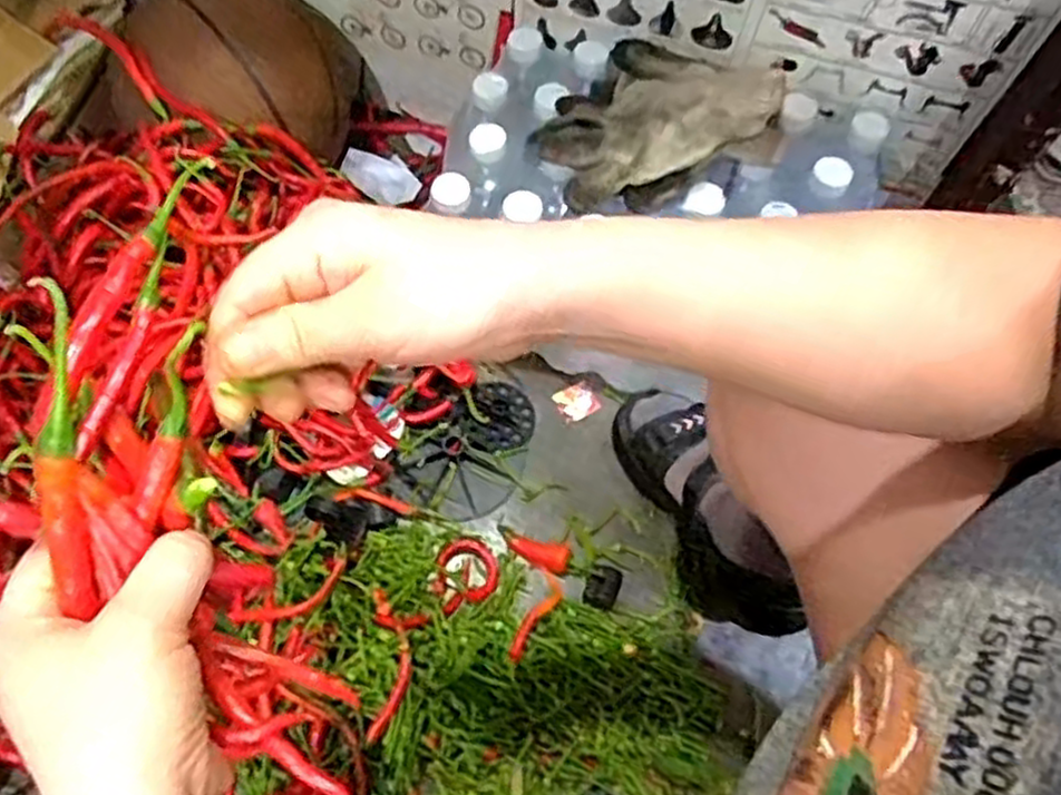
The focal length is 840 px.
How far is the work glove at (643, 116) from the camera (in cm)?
69.0
